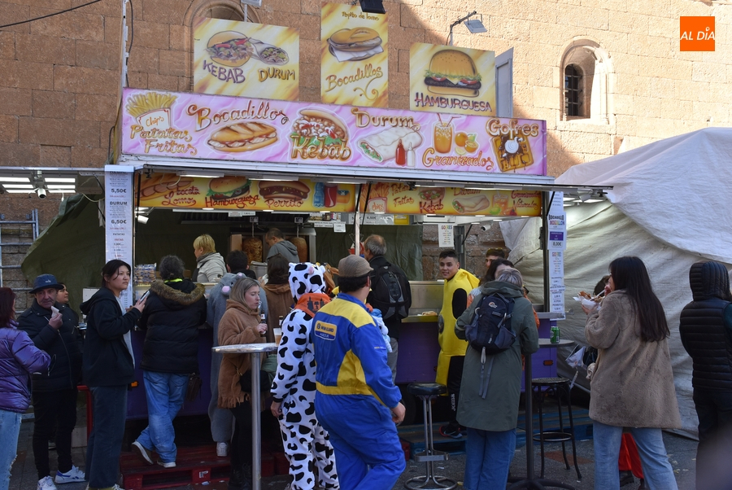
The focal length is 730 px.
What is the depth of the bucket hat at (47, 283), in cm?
560.0
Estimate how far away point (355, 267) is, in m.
4.433
